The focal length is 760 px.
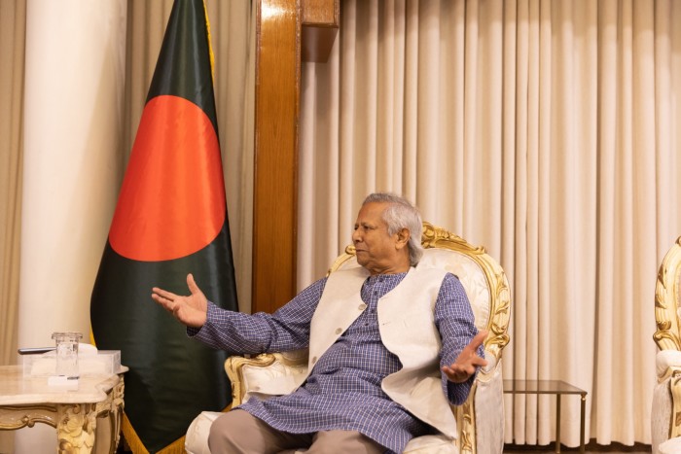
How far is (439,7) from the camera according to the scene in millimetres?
3795

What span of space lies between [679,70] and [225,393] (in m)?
2.76

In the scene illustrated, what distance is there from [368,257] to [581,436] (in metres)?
1.38

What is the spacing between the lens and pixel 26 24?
345 centimetres

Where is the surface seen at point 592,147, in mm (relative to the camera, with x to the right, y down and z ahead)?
(1262, -399, 3812)

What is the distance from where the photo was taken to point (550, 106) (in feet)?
12.5

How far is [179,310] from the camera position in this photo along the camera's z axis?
8.02 ft

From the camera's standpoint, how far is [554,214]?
3.82m

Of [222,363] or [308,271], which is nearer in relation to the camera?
[222,363]

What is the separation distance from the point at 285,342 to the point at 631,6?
2.54 metres

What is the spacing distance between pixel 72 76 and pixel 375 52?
1.43 m

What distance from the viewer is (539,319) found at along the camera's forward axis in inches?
148

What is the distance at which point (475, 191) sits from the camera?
3.83 metres

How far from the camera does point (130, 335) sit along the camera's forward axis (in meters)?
2.95

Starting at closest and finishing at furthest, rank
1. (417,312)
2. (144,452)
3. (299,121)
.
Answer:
(417,312), (144,452), (299,121)

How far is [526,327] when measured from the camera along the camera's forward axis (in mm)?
3775

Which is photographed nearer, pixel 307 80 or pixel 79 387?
pixel 79 387

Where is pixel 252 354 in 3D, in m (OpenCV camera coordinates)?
(-0.30, 0.43, 2.60)

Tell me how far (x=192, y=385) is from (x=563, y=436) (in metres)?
1.90

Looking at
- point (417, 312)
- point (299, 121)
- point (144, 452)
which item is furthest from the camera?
point (299, 121)

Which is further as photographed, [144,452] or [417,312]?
[144,452]

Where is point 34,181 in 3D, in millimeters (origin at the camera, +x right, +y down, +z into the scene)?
(-1301, -194, 3242)

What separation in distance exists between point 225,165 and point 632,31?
2159 mm
